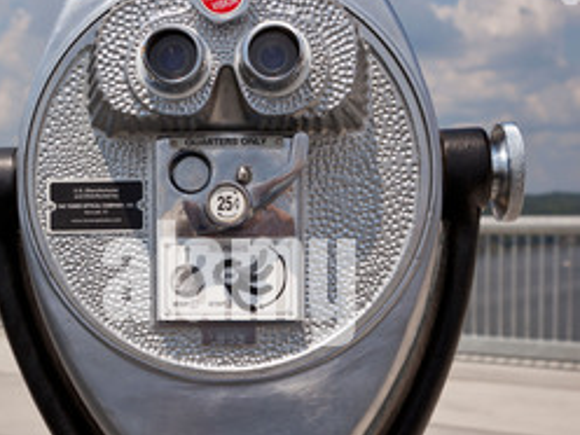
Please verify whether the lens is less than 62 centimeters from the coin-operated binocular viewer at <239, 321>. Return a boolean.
False
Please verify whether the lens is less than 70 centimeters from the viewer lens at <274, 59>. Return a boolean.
False
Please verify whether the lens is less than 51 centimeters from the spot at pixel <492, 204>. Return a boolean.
False
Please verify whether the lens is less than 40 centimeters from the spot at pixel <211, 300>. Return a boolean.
False
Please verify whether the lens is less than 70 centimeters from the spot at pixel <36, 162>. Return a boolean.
False
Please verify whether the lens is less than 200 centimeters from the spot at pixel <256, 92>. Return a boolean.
True
